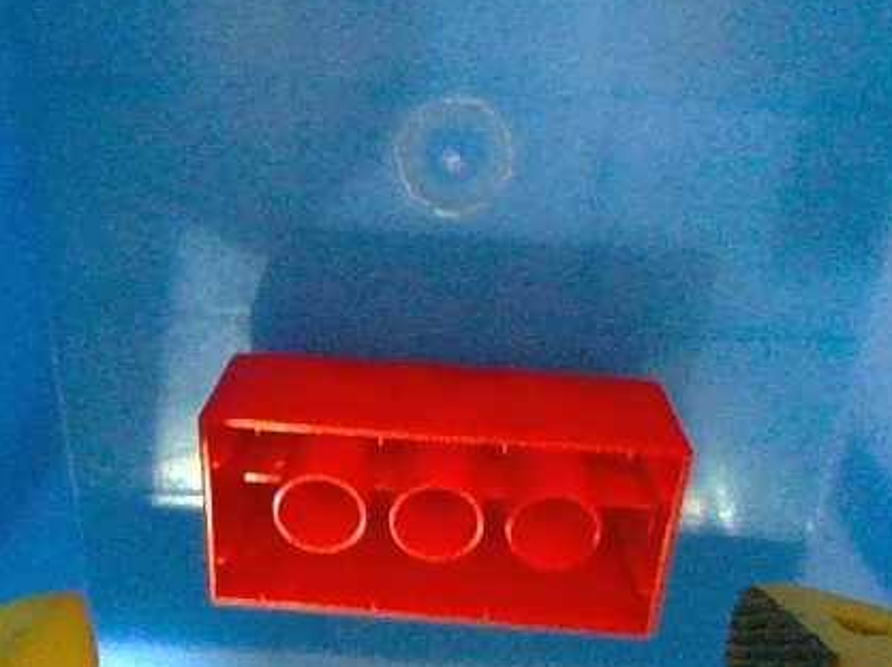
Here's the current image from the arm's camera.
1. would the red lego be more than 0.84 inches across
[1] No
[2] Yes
2
